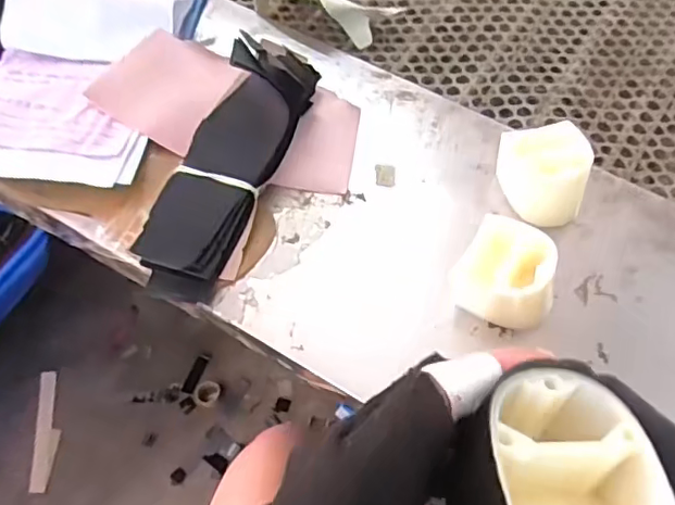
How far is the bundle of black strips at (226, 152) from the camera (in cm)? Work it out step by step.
Opposite edges: (288, 50), (165, 296)
True size ≈ 18.0 cm
Size in pixels = sqrt((288 - 165)^2 + (296 - 50)^2) = 275 px
Focal length ≈ 610 px
Distance = focal length * true size / size in pixels = 610 * 18.0 / 275 = 39.9 cm
